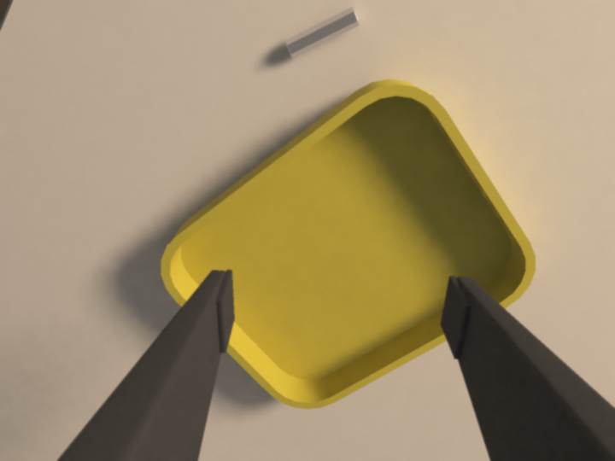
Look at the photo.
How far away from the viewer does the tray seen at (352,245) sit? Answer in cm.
24.5 cm or so.

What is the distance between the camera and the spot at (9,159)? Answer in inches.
Roughly 9.2 in.

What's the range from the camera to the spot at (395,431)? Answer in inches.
That's 11.9 in.

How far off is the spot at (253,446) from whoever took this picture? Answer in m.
0.311 m, roughly.

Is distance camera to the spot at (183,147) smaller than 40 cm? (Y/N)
Y

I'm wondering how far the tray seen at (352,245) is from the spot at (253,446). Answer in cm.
About 16.5 cm apart.

